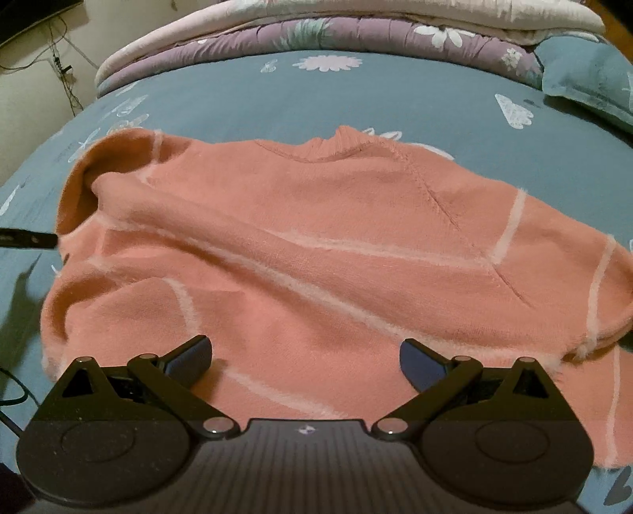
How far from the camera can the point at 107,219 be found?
0.255 meters

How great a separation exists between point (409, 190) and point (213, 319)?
0.613 feet

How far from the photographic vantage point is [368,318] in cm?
16.1

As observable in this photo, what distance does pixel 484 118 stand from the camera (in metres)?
0.321

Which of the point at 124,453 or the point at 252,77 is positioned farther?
the point at 252,77

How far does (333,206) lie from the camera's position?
0.239m

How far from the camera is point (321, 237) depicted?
219 millimetres

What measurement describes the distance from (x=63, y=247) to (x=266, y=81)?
44.9 centimetres

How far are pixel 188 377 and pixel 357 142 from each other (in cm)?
25.4

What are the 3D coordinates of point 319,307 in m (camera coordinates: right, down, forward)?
(0.007, 0.021, 0.173)

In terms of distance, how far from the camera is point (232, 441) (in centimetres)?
5.0

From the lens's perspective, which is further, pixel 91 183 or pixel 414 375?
pixel 91 183

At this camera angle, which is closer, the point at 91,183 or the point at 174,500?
the point at 174,500

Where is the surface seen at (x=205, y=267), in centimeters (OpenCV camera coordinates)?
(-7.6, -0.3, 21.5)

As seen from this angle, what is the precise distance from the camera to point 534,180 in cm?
24.0

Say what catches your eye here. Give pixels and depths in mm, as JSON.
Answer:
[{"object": "pink sweater", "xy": [316, 253], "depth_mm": 197}, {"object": "blue bedsheet", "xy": [395, 91], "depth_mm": 385}]

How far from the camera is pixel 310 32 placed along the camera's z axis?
0.558 metres

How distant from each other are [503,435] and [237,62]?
2.805 feet
